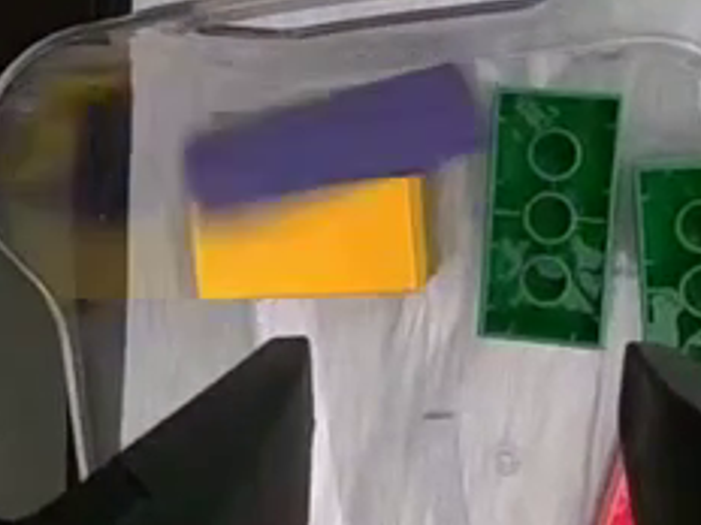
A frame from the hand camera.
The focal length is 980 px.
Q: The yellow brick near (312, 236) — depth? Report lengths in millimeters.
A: Approximately 255 mm.
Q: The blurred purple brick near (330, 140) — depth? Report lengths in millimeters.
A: Approximately 244 mm.
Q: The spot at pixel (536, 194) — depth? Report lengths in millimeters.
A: Approximately 256 mm.
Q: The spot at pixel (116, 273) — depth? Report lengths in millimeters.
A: Approximately 314 mm.
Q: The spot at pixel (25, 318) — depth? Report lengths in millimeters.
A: Approximately 1271 mm.
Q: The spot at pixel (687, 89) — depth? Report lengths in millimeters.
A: Approximately 256 mm.
